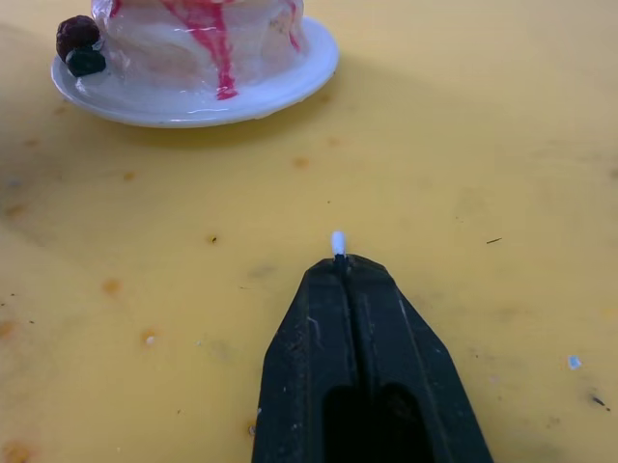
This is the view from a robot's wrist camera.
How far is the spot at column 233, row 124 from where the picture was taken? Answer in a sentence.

Seen from the camera, the spot at column 233, row 124 lies at a depth of 6.0 inches.

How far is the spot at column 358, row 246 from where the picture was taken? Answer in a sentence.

Seen from the camera, the spot at column 358, row 246 lies at a depth of 4.4 inches.

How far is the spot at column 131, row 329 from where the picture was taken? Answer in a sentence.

Seen from the camera, the spot at column 131, row 329 lies at a depth of 3.7 inches.

